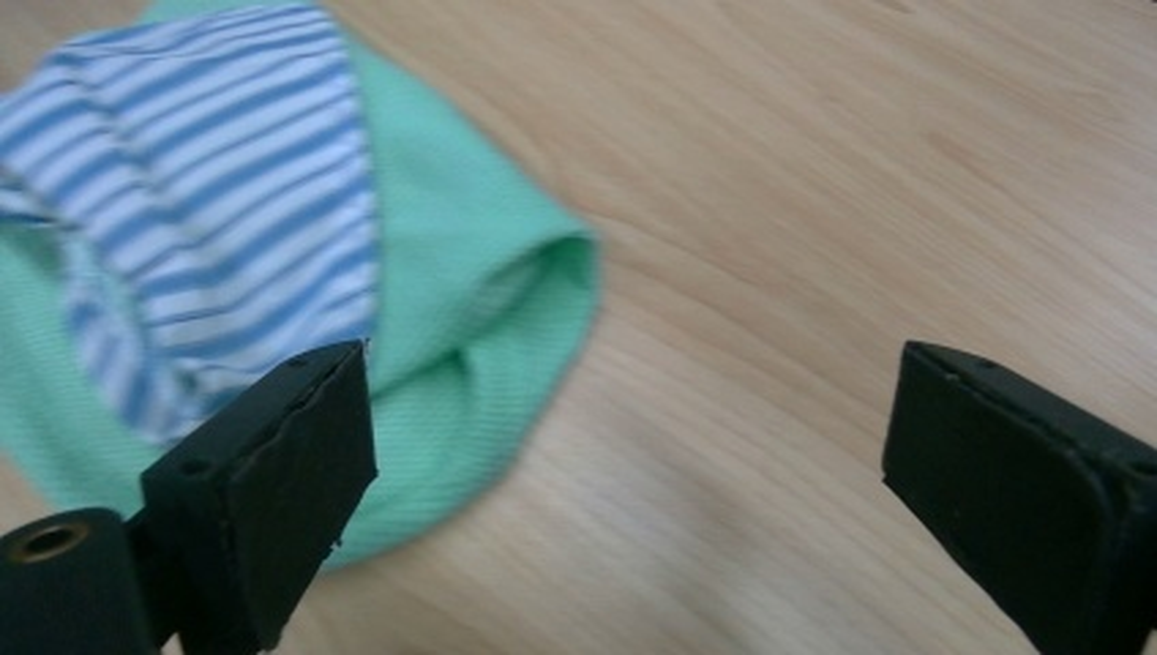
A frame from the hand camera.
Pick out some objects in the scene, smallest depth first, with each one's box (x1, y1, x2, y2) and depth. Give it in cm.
green cloth: [0, 38, 598, 568], 15.0 cm
blue striped cloth: [0, 5, 379, 442], 15.2 cm

